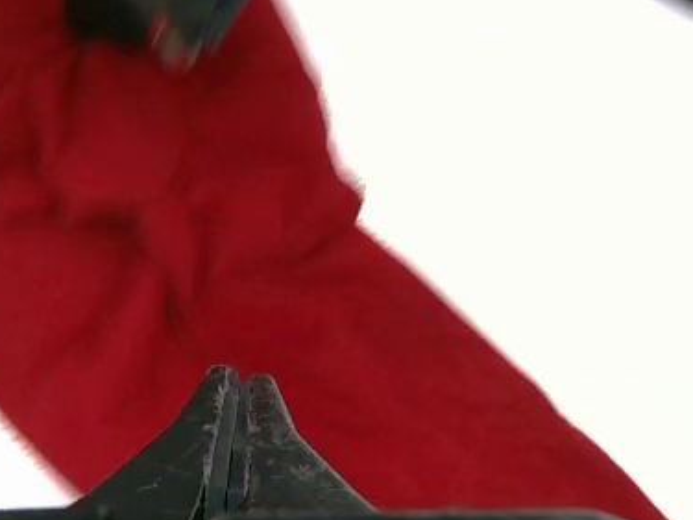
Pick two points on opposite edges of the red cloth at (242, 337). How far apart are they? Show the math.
Real size ≈ 17.3 cm
Endpoints: (69, 477), (367, 237)
Apparent size = √((367 - 69)² + (477 - 237)²) = 383 px
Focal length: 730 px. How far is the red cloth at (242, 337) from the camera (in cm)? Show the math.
Distance from the camera = focal length · real size / apparent size = 730 · 17.3 / 383 = 33.0 cm
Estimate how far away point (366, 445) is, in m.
0.326
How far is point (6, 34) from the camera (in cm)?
31.4
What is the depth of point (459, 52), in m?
0.392
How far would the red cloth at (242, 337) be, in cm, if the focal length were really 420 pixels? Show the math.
Distance from the camera = focal length · real size / apparent size = 420 · 17.3 / 383 = 19.0 cm
